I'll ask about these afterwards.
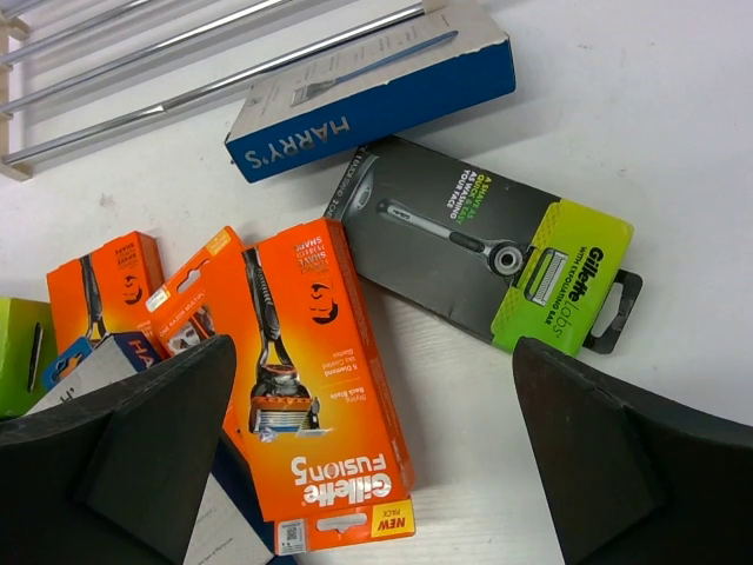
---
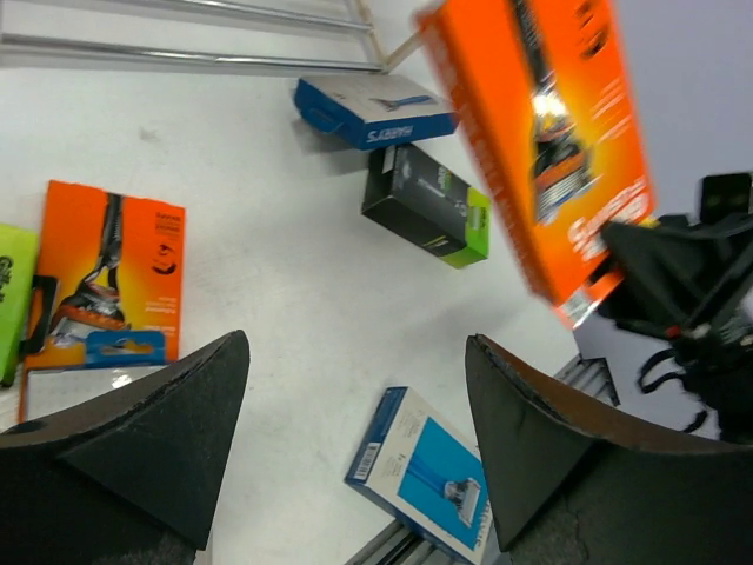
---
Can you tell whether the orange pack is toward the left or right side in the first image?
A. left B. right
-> A
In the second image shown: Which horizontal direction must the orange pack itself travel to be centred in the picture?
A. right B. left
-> B
